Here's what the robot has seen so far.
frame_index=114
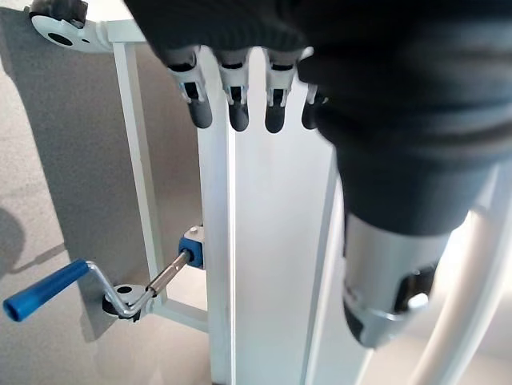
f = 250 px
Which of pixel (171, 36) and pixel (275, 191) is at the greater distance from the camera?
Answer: pixel (275, 191)
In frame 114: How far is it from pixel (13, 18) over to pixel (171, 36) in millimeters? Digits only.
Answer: 578
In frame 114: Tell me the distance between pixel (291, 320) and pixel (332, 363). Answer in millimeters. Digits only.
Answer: 77
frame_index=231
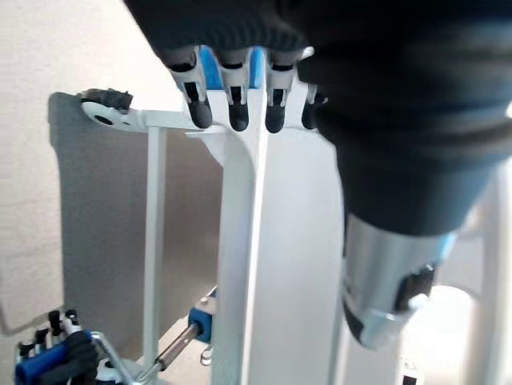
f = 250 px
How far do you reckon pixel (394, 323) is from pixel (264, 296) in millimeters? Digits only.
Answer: 262
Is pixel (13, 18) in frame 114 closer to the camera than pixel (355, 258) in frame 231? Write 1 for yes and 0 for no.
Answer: 0
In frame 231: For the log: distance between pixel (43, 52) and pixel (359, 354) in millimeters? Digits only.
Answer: 675
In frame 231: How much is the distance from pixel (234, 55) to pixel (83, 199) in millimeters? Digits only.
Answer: 567
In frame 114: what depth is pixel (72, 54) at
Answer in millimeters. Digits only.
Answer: 506
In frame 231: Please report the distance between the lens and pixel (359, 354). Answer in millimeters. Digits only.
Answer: 275
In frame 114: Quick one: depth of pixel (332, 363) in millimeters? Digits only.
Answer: 325
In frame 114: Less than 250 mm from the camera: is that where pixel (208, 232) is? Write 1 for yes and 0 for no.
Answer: 0
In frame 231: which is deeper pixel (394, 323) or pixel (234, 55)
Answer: pixel (234, 55)
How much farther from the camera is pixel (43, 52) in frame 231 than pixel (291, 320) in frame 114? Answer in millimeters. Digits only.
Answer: 121
